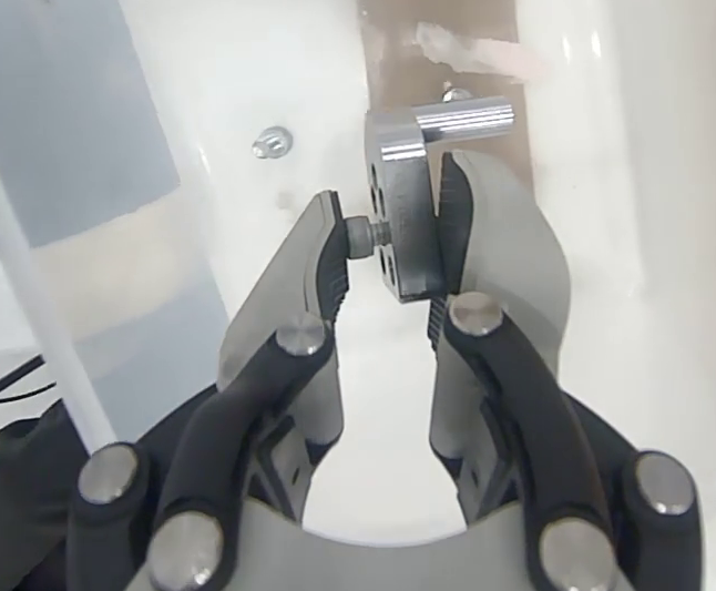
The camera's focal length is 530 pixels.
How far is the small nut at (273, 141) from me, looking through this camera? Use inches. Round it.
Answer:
approximately 8 inches
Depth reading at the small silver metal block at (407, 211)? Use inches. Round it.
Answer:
approximately 5 inches
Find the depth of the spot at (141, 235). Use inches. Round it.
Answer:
approximately 8 inches
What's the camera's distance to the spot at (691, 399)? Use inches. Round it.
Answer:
approximately 10 inches
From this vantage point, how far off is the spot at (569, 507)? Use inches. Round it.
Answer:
approximately 3 inches
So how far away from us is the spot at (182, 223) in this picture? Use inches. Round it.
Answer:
approximately 9 inches
